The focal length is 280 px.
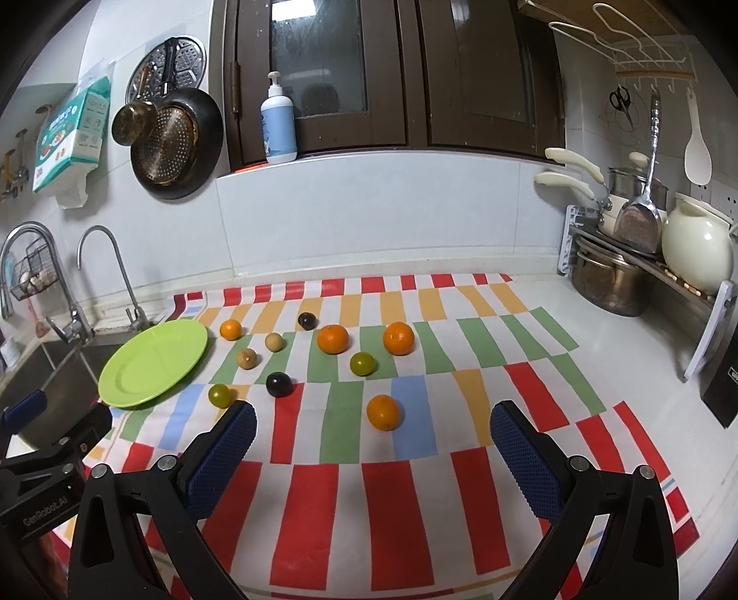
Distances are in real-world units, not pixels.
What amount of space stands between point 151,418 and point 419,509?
0.326m

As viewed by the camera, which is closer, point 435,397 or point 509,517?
point 509,517

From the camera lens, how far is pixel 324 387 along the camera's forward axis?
1.038 feet

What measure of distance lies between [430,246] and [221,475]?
52.7 cm

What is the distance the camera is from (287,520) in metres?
0.179

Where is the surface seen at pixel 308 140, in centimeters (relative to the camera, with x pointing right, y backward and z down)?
(-12.9, -47.3, -35.0)

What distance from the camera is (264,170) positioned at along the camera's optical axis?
435mm

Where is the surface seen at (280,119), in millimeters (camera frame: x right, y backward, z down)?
(-164, -395, -350)

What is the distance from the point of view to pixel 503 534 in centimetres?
15.4

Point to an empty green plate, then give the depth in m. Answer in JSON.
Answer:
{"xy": [153, 362], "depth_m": 0.356}

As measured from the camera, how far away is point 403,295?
502 millimetres

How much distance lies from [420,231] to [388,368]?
0.297 metres

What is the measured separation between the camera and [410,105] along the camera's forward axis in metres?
0.447

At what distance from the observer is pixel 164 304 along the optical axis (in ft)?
1.725

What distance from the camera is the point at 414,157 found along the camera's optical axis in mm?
447

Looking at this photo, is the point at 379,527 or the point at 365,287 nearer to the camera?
the point at 379,527

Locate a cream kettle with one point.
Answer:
(697, 249)

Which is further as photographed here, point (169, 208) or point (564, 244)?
point (564, 244)

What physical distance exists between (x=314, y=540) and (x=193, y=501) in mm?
164
